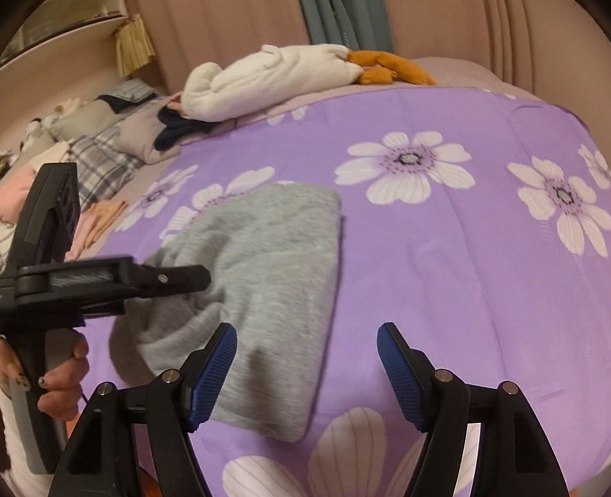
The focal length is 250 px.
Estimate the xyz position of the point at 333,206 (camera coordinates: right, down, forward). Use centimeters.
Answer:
(2.8, -4.3, 25.1)

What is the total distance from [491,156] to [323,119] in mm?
403

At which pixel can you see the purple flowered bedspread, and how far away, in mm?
[450,248], 233 mm

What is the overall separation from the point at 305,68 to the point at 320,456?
2.629 feet

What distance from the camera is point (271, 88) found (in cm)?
58.0

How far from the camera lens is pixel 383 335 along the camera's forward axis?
10.6 centimetres

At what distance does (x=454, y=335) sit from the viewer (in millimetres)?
168

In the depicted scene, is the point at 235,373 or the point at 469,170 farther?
the point at 469,170

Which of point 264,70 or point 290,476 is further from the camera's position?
point 264,70

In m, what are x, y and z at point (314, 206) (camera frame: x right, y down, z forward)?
(0.009, -0.043, 0.249)

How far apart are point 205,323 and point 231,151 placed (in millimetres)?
546

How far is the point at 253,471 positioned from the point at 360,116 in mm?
648

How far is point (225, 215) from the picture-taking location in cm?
24.2

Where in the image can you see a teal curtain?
[342,17]

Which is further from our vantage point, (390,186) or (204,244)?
(390,186)

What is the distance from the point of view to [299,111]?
603 mm

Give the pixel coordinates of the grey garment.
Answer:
[266,276]

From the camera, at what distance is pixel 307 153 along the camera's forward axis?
476 mm

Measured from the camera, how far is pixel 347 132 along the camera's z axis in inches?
20.02

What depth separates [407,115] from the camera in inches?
19.11
